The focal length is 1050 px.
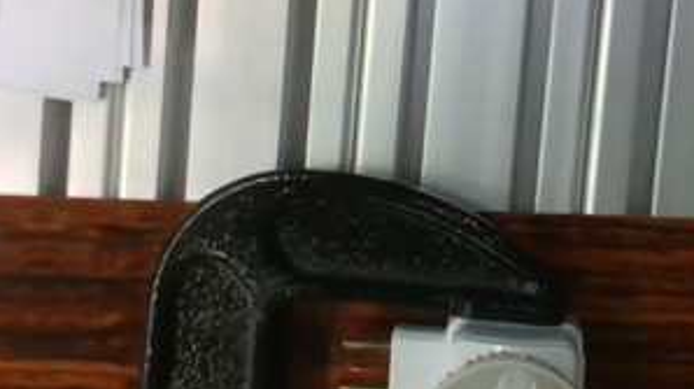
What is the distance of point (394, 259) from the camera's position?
1.131 ft

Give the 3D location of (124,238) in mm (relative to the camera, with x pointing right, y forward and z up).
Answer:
(-74, 374, -15)

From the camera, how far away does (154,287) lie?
1.190 ft

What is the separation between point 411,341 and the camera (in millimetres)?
346

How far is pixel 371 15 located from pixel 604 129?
0.287 feet

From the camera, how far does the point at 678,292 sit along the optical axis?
0.34 meters

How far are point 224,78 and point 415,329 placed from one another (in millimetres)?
107

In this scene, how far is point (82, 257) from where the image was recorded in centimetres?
37.7

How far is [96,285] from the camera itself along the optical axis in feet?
1.24

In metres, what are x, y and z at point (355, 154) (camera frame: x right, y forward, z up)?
(0.003, 0.361, 0.013)

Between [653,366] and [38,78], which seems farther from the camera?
[38,78]

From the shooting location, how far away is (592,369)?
1.156 ft

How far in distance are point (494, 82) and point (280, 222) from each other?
85 millimetres

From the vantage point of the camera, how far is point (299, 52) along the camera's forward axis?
361 millimetres

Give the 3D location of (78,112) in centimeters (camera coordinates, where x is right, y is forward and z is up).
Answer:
(-9.0, 37.4, 2.8)

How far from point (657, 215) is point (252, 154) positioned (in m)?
0.14

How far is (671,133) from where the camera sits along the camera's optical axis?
1.124ft

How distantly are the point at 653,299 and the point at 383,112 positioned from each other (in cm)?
11.1

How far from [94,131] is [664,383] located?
8.34 inches
